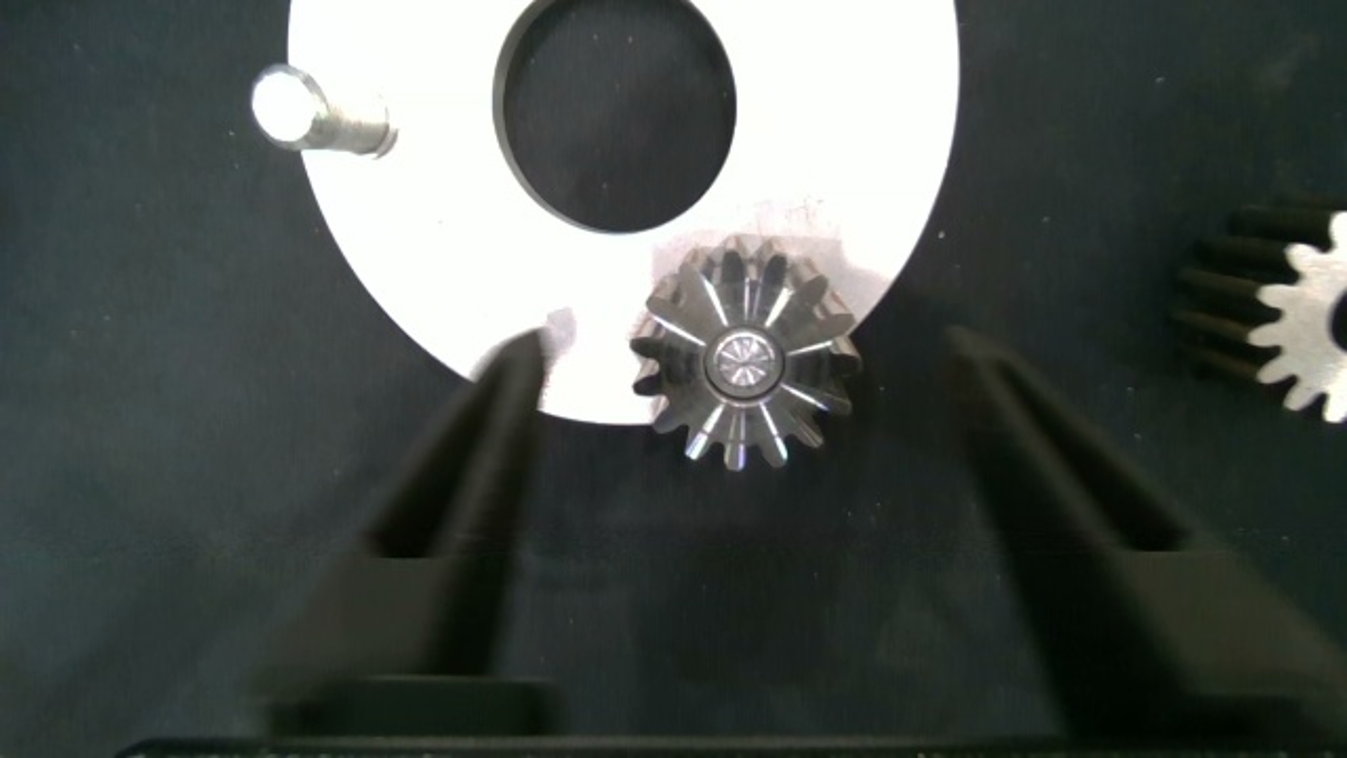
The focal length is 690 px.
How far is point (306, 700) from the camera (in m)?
0.063
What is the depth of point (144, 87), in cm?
15.3
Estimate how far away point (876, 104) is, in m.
0.136
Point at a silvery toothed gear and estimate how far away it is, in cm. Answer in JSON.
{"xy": [746, 348], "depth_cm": 12.0}
